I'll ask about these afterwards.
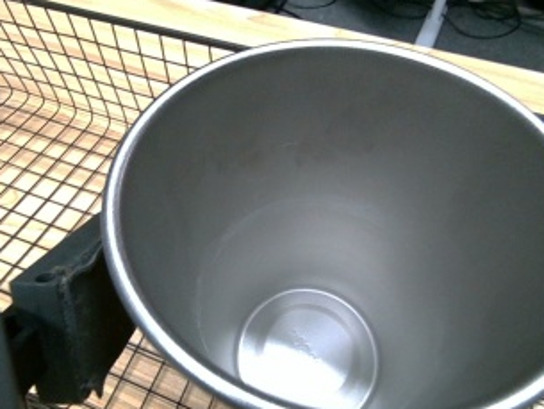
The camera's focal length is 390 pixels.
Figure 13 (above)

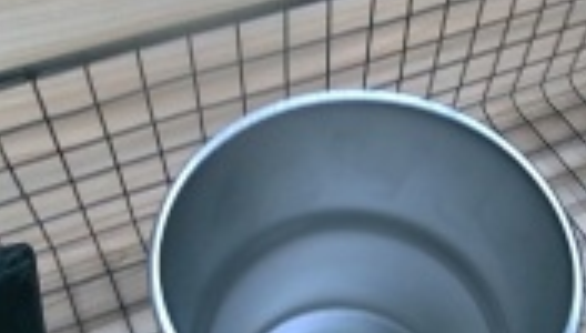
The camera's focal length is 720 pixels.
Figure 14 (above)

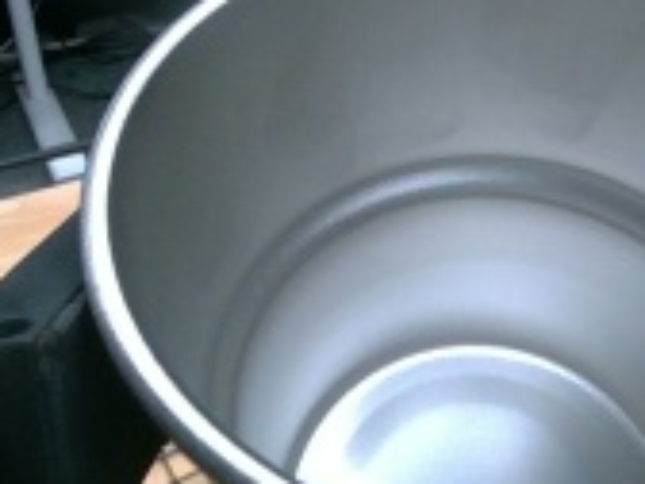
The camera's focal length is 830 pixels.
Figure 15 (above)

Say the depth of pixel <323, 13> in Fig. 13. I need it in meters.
1.598
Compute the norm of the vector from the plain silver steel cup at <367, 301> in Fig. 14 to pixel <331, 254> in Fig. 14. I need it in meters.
0.023
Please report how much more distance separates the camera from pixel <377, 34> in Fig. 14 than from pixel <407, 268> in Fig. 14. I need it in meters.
0.106
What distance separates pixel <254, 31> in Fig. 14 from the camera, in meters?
0.292
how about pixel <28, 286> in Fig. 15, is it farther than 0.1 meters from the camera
No.
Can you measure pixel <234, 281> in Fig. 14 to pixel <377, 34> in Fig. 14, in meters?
0.148
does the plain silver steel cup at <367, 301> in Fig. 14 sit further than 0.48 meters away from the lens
No.
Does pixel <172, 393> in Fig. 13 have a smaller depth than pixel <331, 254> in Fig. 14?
Yes.
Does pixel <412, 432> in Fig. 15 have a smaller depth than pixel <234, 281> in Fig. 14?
Yes.
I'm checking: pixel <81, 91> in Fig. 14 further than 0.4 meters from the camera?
No.
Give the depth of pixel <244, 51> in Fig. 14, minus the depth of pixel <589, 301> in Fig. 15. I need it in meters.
0.167
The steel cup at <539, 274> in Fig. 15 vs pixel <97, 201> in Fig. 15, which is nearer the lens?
pixel <97, 201> in Fig. 15
